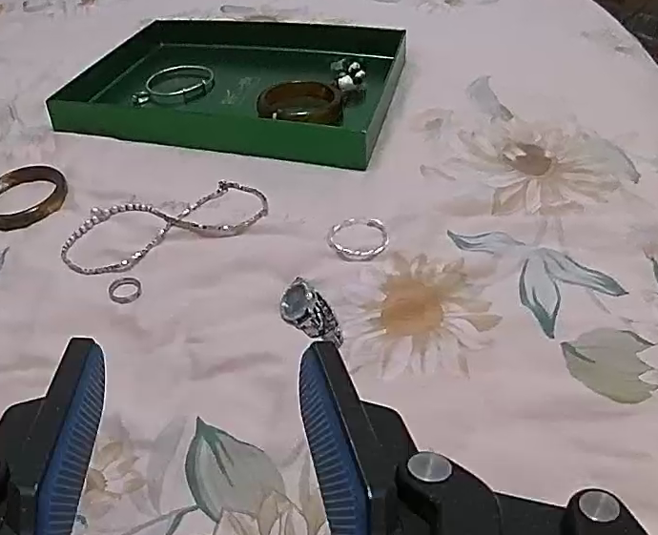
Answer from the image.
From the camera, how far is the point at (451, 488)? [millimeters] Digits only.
81

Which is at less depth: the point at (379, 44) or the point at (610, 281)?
point at (610, 281)

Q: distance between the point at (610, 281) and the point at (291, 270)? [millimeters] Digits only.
202

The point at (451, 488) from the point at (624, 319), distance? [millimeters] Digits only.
282

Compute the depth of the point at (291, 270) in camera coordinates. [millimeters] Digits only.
361

